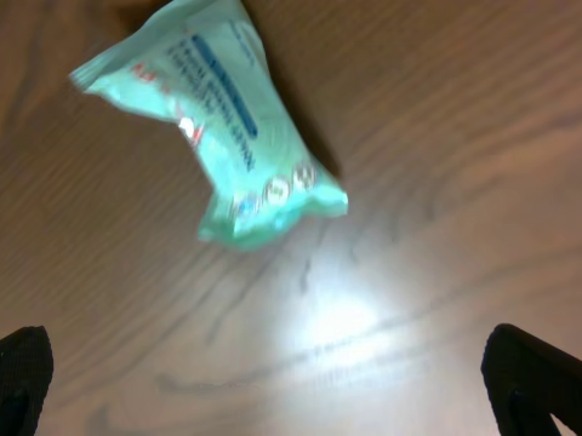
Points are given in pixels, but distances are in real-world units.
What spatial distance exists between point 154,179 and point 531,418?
20.1 centimetres

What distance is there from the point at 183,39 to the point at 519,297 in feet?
0.778

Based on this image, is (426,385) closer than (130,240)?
No

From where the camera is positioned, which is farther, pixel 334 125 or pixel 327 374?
pixel 327 374

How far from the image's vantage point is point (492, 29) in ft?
0.629

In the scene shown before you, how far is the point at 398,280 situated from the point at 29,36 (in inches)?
9.67

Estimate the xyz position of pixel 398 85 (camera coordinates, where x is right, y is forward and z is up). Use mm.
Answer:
(54, 202, 67)

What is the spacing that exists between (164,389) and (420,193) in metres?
0.223

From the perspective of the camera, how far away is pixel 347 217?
0.229 m

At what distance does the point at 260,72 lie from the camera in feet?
0.584

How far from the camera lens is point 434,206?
226 mm

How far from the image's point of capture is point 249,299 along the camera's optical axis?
0.251 meters

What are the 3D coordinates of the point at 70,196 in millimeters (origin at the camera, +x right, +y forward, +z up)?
(-132, 228, 13)

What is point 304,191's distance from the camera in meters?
0.190

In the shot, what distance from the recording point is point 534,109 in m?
0.205

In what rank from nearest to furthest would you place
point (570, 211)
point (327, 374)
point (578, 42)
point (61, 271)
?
point (578, 42) < point (570, 211) < point (61, 271) < point (327, 374)

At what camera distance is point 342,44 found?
7.69 inches

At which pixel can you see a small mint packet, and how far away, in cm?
(221, 133), 16.6 cm
